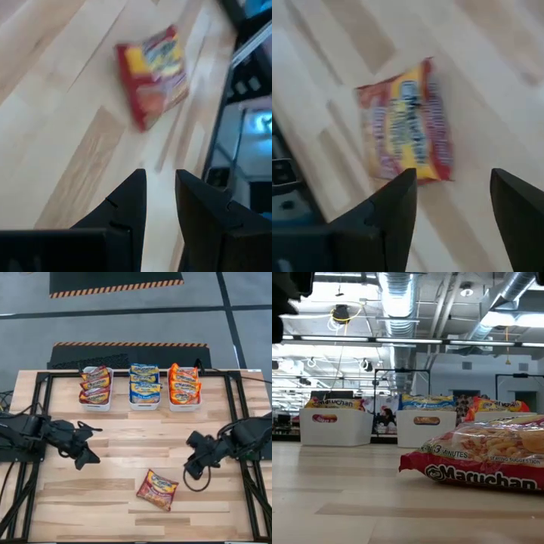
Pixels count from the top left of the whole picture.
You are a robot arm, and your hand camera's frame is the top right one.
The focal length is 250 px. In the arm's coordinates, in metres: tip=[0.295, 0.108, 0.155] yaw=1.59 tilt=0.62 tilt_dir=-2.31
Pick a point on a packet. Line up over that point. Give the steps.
Packet: at (405, 130)
Spot straight below the gripper: (513, 162)
Error right in the image ≈ -0.098 m
Error up in the image ≈ 0.033 m
Image right, in the arm's axes = (cos(yaw), sin(yaw)) = (cos(1.59), sin(1.59)) = (-0.019, 1.000)
Image up, in the arm's axes = (-sin(yaw), cos(yaw)) = (-1.000, -0.019)
Move = error right × image right + error up × image up = -0.098 × (-0.019, 1.000) + 0.033 × (-1.000, -0.019) = (-0.031, -0.099) m
Target = tip + move = (0.295, 0.108) + (-0.031, -0.099) = (0.264, 0.009) m
Length of the move = √((-0.031)² + (-0.099)²) = 0.104 m
Lined up already (within 0.02 m)? 0.104 ≥ 0.02, so no
